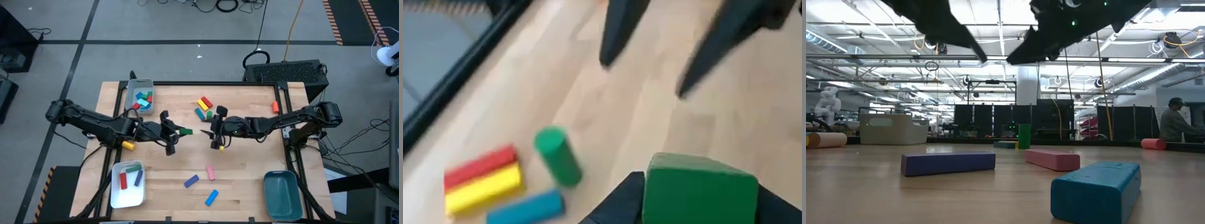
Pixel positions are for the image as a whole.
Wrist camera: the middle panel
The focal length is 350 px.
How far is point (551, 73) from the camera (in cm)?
47.6
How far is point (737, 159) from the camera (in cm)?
35.1
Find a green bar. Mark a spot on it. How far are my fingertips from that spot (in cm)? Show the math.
Where the fingertips would meet: at (685, 194), depth ≈ 11.0 cm
Green bar: at (701, 195), depth ≈ 7.4 cm
Forward = object depth - fingertip depth = 7.4 - 11.0 = -3.6 cm
Right of the fingertips ≈ 0.0 cm
Down from the fingertips ≈ -0.6 cm
Distance = sqrt(forward^2 + right^2 + down^2) = sqrt((-3.6)^2 + 0.0^2 + (-0.6)^2) = 3.6 cm
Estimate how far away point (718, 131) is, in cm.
37.6
